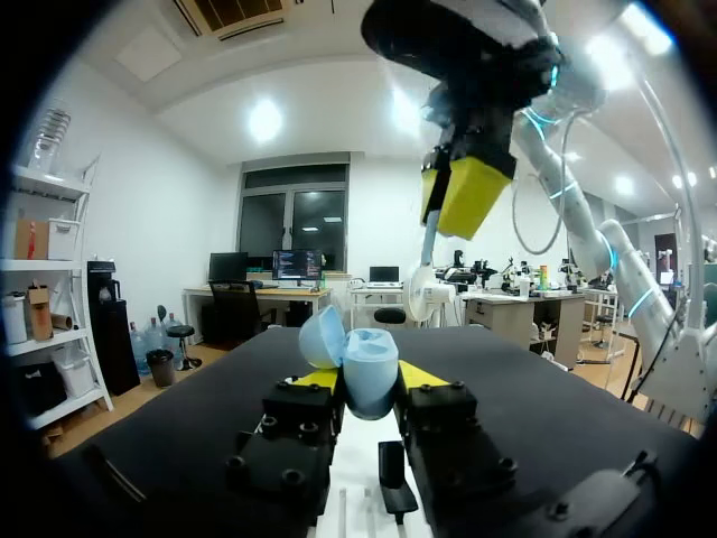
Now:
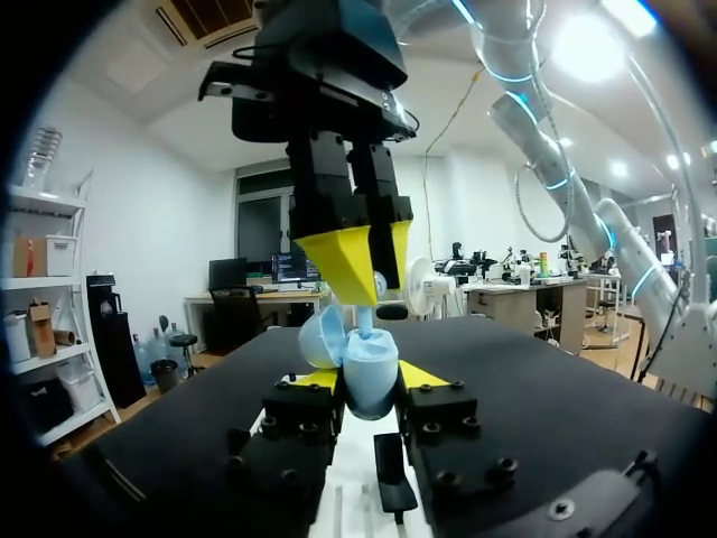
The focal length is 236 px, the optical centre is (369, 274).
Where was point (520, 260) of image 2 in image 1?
[520, 271]
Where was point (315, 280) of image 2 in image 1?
[315, 279]
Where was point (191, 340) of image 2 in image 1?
[187, 331]
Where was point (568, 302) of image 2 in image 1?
[565, 315]
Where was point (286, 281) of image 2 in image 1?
[286, 278]
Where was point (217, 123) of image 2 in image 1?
[228, 117]
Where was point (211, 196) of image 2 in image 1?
[216, 189]
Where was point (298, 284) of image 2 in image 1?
[298, 281]
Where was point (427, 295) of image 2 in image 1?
[427, 301]
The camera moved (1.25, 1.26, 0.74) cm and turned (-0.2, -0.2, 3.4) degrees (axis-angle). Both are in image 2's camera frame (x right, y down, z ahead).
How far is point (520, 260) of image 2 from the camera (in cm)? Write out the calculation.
In image 1: (520, 271)
Lens distortion: too large to triangulate
Estimated depth ≈ 208.5 cm
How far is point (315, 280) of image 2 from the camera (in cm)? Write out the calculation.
In image 1: (315, 279)
Lens distortion: small
Corrected for the turn = (315, 279) rotated by (0.2, 0.2, -3.4) degrees = (316, 281)
Shift in x = 316 − 315 = 1 px, too small to triangulate
Estimated depth ≈ 244.6 cm
